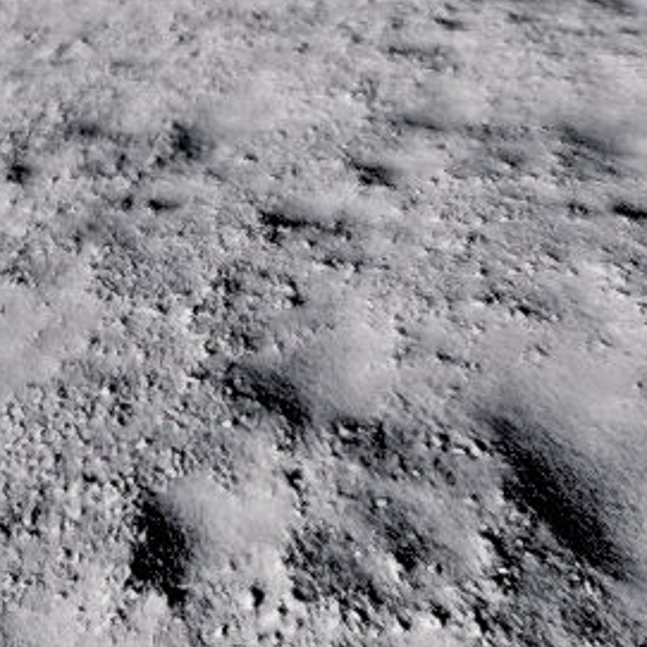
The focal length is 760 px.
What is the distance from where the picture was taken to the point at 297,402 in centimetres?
465

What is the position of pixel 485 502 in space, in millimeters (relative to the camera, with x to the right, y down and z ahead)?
(787, 856, 3845)

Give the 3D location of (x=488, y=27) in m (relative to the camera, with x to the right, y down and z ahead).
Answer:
(2.13, -3.86, 9.61)

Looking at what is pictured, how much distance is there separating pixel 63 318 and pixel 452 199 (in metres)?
3.26

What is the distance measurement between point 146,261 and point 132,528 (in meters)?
2.78

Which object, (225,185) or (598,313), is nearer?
(598,313)

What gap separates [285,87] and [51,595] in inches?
268

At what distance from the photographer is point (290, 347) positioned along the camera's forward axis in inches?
200

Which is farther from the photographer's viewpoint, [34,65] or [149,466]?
[34,65]

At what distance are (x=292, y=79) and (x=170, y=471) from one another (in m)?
6.23

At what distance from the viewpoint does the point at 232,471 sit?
14.1 ft

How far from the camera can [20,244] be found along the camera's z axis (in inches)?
273

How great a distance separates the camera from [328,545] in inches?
150

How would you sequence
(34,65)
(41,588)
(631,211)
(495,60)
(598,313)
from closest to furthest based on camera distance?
(41,588) < (598,313) < (631,211) < (495,60) < (34,65)

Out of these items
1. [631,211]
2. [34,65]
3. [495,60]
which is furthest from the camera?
[34,65]

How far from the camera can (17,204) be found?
25.2 ft

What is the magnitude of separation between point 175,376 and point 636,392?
279cm

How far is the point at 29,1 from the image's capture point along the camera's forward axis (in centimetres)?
1460

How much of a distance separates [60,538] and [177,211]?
3593 millimetres

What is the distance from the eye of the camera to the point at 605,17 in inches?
362

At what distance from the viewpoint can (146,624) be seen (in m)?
3.63

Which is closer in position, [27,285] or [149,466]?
[149,466]

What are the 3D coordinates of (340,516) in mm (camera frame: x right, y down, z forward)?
(78, 947, 3925)
